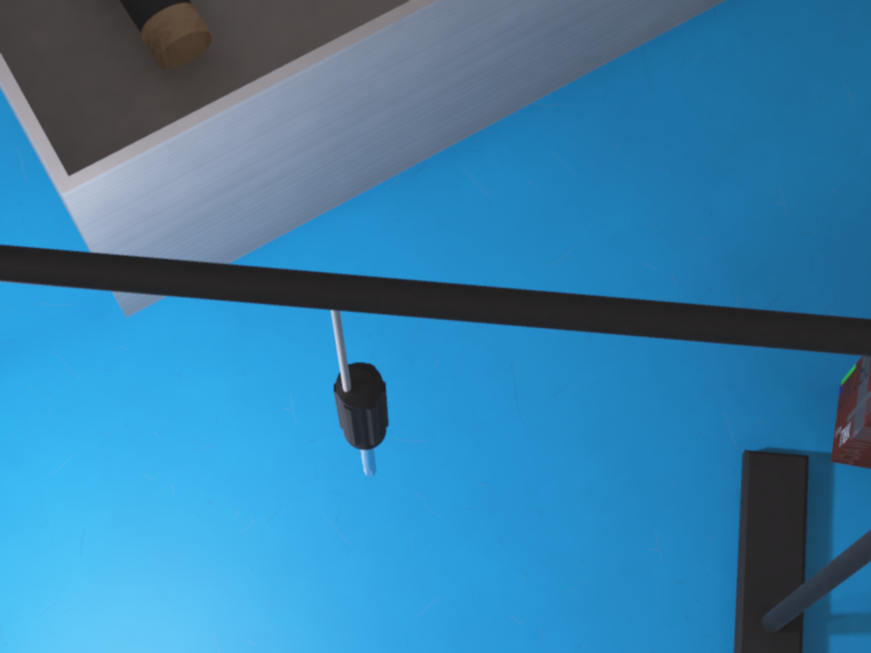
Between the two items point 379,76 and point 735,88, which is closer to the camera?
point 379,76

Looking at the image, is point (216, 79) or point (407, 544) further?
point (216, 79)

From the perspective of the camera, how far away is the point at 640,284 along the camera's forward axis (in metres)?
0.93

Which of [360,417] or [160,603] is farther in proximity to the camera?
[160,603]

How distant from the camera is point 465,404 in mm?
909

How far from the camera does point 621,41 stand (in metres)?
0.94

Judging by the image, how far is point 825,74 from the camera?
959mm

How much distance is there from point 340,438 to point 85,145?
0.20m

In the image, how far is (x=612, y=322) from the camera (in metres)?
0.44

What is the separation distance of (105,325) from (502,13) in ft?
0.81

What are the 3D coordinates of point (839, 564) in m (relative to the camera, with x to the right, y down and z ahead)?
(0.150, 0.088, 0.706)

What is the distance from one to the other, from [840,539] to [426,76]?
0.29m

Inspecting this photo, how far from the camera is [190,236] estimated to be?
0.87m

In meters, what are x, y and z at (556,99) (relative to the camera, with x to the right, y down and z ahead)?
(0.061, -0.113, 0.954)

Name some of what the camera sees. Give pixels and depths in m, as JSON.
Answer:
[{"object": "screwdriver", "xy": [363, 411], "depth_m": 0.531}]

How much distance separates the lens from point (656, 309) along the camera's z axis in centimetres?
43.7

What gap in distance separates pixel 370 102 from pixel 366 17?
0.441 feet

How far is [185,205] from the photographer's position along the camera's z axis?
0.83 metres
